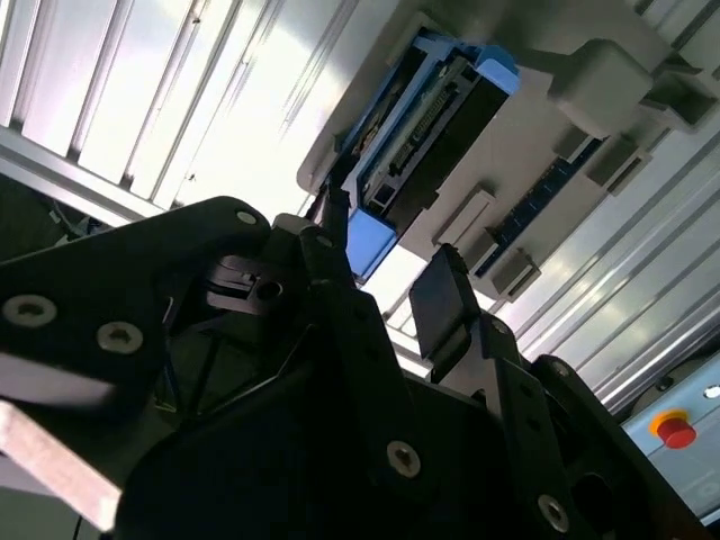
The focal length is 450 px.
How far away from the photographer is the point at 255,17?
284mm

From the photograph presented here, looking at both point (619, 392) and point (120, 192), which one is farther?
point (619, 392)

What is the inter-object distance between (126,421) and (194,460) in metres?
0.012

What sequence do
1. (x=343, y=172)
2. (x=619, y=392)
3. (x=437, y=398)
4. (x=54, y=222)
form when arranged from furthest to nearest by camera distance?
1. (x=54, y=222)
2. (x=619, y=392)
3. (x=343, y=172)
4. (x=437, y=398)

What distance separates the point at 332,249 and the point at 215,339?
4.446ft

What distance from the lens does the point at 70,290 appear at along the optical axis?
0.070 metres

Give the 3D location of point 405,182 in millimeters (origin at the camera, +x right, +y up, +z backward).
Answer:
(19, 34, -180)

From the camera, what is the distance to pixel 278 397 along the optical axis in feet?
0.255

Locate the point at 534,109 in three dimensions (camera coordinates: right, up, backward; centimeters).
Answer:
(12.3, 10.9, -30.8)

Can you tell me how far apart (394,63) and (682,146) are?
9.22 inches

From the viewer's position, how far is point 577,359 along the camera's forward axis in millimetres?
438

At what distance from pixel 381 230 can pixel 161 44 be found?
0.716 feet

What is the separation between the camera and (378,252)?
0.624ft

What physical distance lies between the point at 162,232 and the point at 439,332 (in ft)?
0.276

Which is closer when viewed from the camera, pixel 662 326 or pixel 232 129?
pixel 232 129

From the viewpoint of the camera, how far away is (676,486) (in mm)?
490

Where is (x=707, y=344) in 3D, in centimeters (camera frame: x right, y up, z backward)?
(33.7, -7.5, -42.6)

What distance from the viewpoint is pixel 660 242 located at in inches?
14.76

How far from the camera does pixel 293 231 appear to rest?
0.406ft

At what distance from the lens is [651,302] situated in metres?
0.407

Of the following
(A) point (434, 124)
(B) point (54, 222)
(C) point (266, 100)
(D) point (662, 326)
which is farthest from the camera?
(B) point (54, 222)

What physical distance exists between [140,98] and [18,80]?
80 mm

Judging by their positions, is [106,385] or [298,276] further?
[298,276]
